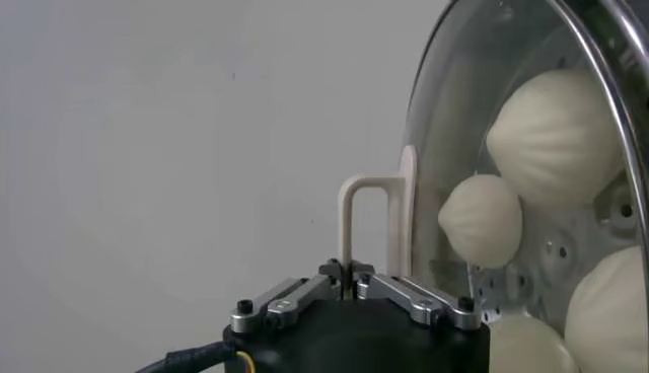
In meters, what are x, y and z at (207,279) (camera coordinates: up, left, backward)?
(-0.148, 0.199, -0.549)

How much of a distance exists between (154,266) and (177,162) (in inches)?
6.90

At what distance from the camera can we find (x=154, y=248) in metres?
0.54

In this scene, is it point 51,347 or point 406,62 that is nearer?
point 406,62

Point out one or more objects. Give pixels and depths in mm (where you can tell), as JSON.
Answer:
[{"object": "handle", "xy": [373, 209], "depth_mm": 538}, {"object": "glass lid", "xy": [446, 112]}]

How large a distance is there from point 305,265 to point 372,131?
0.793 ft

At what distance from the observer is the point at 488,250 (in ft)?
0.84

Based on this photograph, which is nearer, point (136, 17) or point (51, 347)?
point (136, 17)

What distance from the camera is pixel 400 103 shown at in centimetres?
51.2

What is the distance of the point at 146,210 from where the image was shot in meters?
0.53

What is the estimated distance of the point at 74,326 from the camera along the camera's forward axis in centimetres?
54.8

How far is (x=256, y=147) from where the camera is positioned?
0.52 metres

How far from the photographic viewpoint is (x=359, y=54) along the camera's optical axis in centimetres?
50.1

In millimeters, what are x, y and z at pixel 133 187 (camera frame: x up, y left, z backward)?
(4, 305, -520)

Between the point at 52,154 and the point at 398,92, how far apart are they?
54.0 centimetres

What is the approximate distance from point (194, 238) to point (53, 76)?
1.034 feet

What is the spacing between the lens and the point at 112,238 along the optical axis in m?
0.53
